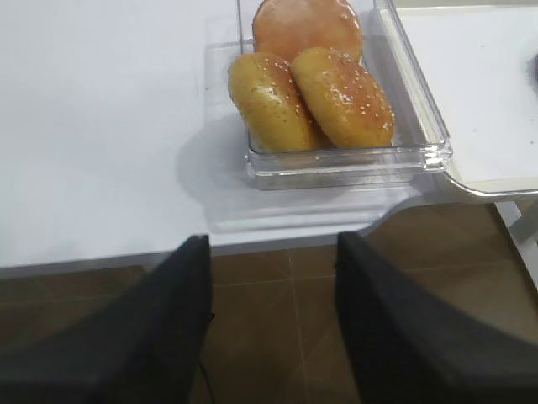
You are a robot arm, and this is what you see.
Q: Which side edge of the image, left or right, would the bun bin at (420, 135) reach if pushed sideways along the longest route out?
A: left
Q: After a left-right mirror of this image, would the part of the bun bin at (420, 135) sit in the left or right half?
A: left
